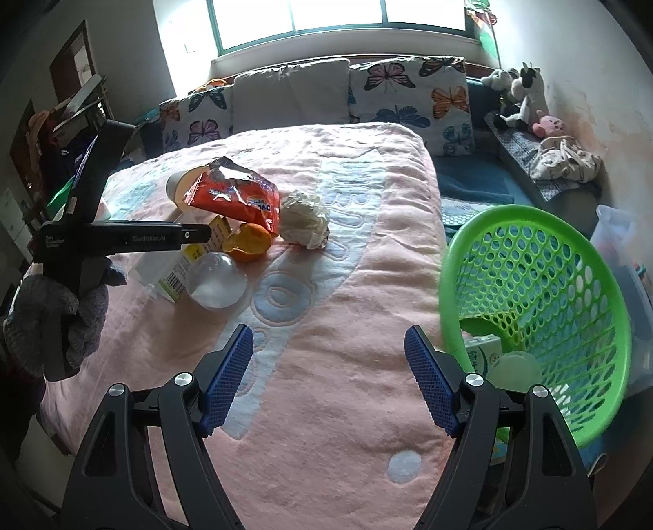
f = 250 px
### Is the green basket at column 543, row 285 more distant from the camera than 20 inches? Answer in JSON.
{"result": false}

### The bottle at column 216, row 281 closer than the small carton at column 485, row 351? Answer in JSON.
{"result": true}

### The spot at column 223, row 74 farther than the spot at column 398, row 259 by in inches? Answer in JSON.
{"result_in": 49.7}

